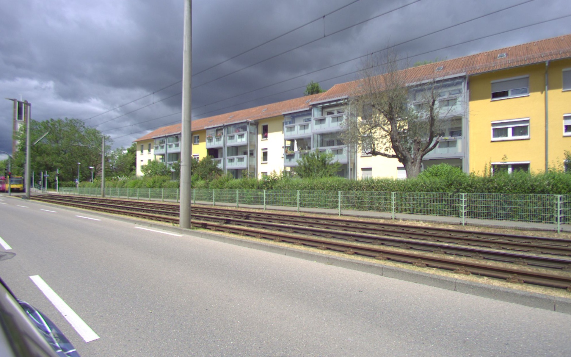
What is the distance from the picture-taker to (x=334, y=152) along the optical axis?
80.1 feet

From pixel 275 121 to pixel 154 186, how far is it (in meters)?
14.4

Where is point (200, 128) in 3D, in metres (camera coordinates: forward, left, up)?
(41.39, 11.29, 6.72)

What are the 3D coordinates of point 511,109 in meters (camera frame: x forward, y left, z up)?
(18.67, -14.51, 4.15)

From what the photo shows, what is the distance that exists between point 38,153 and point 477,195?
9031 cm

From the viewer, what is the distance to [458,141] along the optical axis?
1892 cm

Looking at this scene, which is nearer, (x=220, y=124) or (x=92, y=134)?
(x=220, y=124)

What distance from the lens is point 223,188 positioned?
2339 centimetres

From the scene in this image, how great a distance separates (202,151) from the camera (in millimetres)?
40662

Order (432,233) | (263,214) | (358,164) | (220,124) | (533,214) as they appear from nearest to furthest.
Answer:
(432,233), (533,214), (263,214), (358,164), (220,124)

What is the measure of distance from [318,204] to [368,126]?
5183mm

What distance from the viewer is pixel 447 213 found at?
13.0m

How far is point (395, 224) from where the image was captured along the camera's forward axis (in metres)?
10.7

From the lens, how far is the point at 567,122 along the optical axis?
17.2m

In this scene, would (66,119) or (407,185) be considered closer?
(407,185)

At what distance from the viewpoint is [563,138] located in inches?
677

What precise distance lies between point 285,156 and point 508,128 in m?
17.6

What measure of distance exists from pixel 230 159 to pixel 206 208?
16.4 metres

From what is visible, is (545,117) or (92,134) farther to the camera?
(92,134)

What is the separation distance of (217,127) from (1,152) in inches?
1139

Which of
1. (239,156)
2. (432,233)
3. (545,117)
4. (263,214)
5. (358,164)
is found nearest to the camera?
(432,233)

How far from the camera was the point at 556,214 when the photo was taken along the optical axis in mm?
8872

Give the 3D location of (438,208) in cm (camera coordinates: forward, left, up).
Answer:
(1324, -702, -134)
